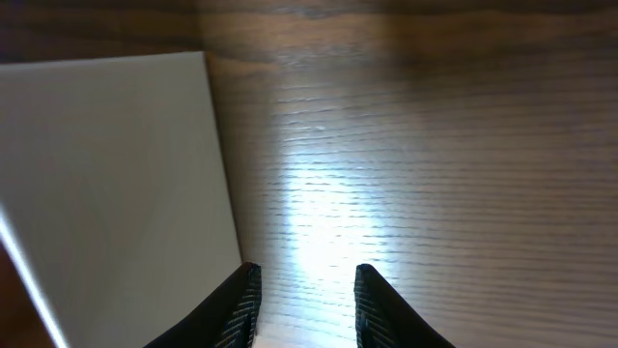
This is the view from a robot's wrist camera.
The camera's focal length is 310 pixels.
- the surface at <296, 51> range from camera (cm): 14
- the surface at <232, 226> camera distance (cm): 18
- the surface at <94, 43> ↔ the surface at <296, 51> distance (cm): 11
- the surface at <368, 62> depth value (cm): 14
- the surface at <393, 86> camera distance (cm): 14
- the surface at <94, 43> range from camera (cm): 16
